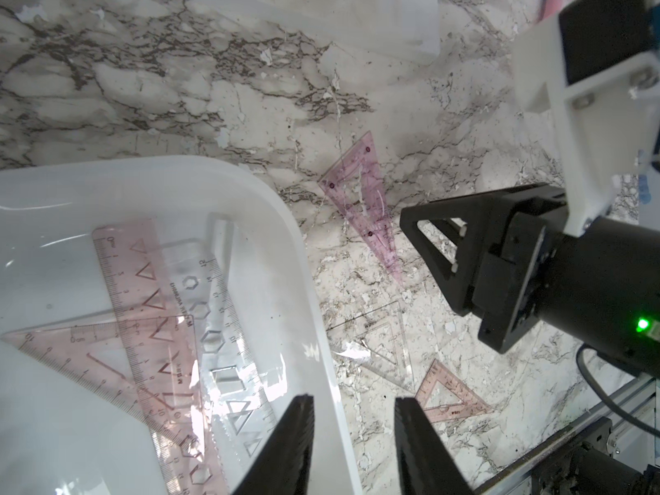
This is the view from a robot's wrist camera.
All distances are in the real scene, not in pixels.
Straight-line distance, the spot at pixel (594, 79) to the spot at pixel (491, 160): 0.225 m.
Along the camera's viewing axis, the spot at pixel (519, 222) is 0.115 m out.
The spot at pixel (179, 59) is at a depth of 0.187 m.
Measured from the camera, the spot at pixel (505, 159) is 0.312 m away.
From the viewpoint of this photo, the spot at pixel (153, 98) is 0.182 m away.
